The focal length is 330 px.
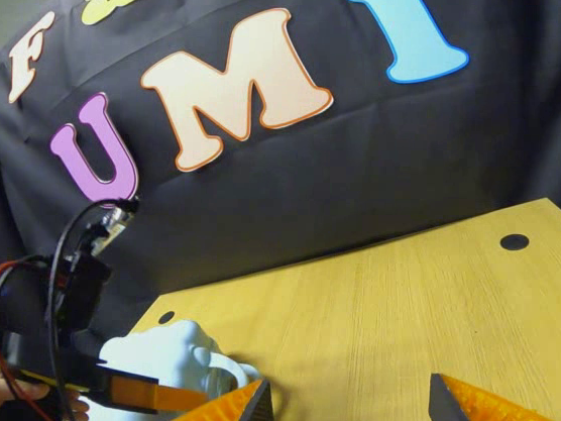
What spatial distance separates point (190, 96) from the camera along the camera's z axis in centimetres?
68.5

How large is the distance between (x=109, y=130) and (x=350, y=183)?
24.31 inches

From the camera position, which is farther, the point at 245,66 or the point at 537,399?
the point at 245,66

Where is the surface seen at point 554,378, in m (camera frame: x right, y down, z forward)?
(0.307, 0.212, 0.219)

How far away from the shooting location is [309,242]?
2.522ft

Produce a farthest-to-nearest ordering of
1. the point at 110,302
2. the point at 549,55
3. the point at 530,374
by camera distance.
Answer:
the point at 110,302, the point at 549,55, the point at 530,374

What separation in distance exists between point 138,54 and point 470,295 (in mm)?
948

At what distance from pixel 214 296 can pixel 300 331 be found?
0.361 metres

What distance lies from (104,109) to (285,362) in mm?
773

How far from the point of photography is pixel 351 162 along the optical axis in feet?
2.173

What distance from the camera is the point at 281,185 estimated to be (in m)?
0.720

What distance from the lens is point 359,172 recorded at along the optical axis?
667 millimetres

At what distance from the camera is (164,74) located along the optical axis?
0.679 meters

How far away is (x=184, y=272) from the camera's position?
2.999ft

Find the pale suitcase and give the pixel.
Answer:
(159, 365)

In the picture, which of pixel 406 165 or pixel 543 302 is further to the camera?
pixel 406 165

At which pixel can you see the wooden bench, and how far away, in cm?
[426,331], 41.1 cm

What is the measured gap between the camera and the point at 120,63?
69.0cm

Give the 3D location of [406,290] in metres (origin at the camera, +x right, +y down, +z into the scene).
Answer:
(0.222, 0.159, 0.527)
